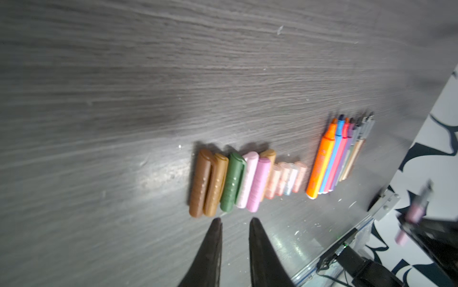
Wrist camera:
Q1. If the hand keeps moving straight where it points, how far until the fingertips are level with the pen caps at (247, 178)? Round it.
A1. About 6 cm.

